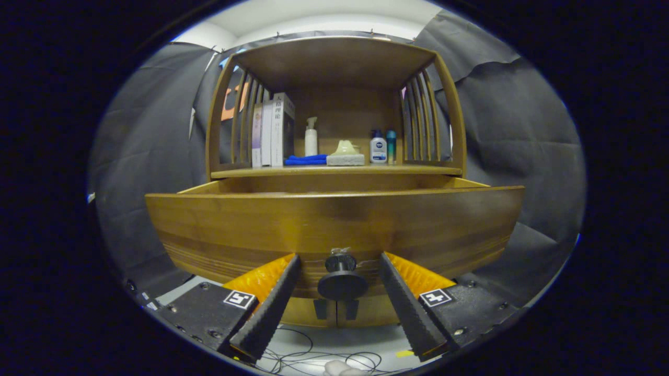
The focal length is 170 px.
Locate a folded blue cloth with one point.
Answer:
[311,157]

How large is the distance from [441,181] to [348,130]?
0.42m

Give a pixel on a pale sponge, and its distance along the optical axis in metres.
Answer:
(346, 154), 0.302 metres

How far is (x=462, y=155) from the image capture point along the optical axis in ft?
0.90

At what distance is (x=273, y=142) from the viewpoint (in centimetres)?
45.8

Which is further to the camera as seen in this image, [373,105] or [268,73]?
[373,105]

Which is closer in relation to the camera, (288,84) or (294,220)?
(294,220)

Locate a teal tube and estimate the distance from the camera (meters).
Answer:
(391,147), 0.594 meters

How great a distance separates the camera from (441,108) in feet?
2.56

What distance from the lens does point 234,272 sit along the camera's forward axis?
0.14 m

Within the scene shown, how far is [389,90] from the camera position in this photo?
559 mm

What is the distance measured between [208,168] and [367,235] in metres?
0.34

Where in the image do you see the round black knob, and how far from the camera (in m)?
(341, 281), 0.099 m

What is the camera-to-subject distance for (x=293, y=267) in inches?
4.64

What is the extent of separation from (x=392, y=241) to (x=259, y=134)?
49.6 centimetres

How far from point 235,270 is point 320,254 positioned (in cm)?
10.6

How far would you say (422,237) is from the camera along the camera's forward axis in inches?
5.53

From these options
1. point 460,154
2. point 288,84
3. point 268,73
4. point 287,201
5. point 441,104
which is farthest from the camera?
point 441,104

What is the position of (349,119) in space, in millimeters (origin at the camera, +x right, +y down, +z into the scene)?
(41, -311, 594)

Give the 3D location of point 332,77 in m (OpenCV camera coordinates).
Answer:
(-0.025, -0.467, 0.469)

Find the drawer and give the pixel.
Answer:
(334, 224)

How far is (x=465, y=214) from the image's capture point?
0.14 metres
